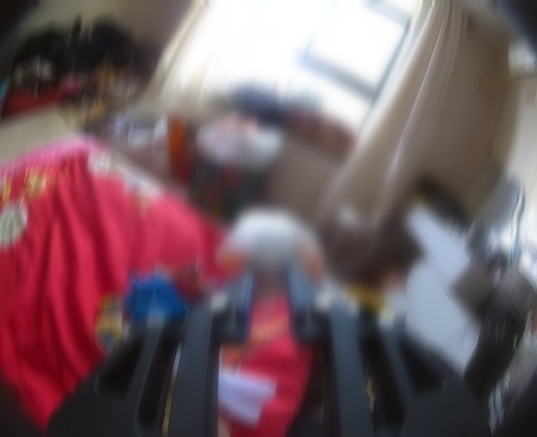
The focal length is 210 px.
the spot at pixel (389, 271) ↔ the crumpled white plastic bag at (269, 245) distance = 130.5 cm
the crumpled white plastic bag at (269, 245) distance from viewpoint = 11.5 cm
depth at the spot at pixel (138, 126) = 99.8 cm
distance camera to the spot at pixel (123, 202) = 34.1 cm
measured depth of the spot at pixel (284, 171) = 149.7 cm
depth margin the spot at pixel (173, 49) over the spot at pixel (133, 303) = 96.9 cm
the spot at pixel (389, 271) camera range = 111.4 cm
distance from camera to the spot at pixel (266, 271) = 11.1 cm
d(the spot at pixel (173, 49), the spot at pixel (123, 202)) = 162.3 cm
